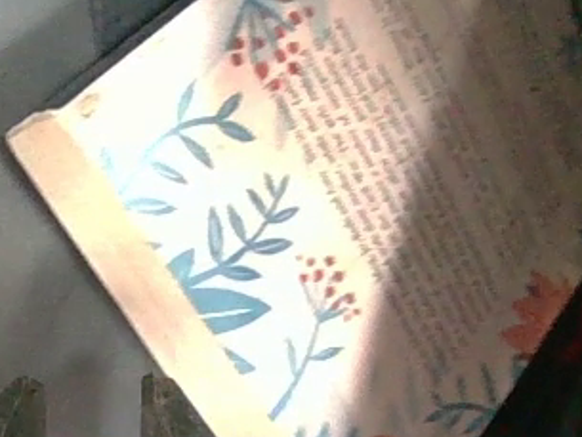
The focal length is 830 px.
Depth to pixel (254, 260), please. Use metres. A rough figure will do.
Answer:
0.18 m.
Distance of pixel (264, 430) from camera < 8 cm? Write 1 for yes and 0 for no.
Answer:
0
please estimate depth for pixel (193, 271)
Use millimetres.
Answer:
171 mm.
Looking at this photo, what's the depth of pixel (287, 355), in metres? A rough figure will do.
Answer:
0.19 m.
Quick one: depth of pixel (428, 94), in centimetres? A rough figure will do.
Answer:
23 cm.
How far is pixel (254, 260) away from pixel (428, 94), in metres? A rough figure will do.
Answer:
0.07 m.
